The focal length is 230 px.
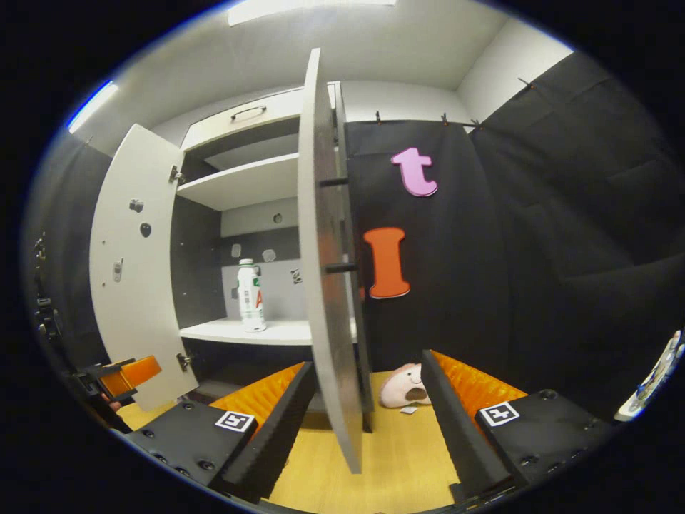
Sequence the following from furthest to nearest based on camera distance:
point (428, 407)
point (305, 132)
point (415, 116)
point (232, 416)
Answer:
point (415, 116) > point (428, 407) > point (305, 132) > point (232, 416)

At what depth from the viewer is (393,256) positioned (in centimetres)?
79.6

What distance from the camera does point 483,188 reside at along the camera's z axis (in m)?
0.757

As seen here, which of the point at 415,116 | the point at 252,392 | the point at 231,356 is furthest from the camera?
the point at 415,116

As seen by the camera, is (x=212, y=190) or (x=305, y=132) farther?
(x=212, y=190)

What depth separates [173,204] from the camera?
0.482 meters

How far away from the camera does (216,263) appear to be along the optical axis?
2.323ft

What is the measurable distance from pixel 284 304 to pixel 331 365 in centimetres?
56.6

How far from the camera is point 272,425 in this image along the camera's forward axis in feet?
0.221

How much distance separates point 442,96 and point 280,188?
4.818ft

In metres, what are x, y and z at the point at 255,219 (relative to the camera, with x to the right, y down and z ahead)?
(-0.301, -0.147, 0.741)

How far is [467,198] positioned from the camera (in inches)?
30.39

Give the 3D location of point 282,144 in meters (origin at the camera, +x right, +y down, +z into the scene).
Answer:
(-0.183, -0.373, 0.578)

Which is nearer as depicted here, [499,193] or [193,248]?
[193,248]

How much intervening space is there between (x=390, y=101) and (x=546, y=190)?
3.367 ft

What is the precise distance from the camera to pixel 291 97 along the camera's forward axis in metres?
0.453

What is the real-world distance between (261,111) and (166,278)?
55.0cm

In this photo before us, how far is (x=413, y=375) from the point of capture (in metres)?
0.601

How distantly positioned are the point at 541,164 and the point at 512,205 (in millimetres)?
232

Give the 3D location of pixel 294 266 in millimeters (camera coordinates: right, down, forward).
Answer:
(-155, 34, 718)

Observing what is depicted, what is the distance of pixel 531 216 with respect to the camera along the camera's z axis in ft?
1.979

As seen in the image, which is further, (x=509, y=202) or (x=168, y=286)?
(x=509, y=202)
